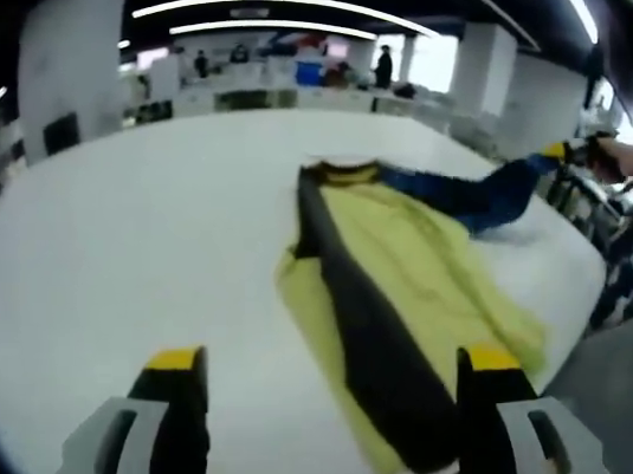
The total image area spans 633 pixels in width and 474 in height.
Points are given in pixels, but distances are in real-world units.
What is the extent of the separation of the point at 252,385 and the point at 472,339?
8.42 inches

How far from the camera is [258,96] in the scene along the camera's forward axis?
285.7cm

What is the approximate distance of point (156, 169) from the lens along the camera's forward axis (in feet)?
1.506

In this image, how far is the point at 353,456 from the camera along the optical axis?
126mm

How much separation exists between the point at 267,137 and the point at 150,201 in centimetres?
38.3

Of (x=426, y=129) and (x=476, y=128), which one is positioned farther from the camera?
(x=476, y=128)

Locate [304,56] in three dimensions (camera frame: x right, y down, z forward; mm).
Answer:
(-416, -5209, 5885)

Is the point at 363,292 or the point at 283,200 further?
the point at 283,200

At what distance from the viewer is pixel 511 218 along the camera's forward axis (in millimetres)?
331

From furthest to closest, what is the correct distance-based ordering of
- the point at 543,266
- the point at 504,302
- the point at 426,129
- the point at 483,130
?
the point at 483,130 > the point at 426,129 > the point at 543,266 > the point at 504,302

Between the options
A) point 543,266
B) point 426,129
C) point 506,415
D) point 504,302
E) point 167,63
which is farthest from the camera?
point 167,63

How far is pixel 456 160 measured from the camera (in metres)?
0.695

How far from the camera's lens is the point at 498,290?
0.257m

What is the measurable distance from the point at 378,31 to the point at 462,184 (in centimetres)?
783.7

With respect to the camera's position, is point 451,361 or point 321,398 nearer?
point 321,398

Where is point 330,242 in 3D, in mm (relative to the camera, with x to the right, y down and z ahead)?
(15, 6, 267)

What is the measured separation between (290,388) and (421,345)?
123 millimetres

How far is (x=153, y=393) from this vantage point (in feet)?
0.214

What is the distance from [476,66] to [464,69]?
10.87 inches

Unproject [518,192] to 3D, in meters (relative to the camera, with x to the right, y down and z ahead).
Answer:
(0.327, -0.077, 0.308)

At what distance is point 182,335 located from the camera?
19.3cm

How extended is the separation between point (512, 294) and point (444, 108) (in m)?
2.608

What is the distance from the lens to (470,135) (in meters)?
2.758
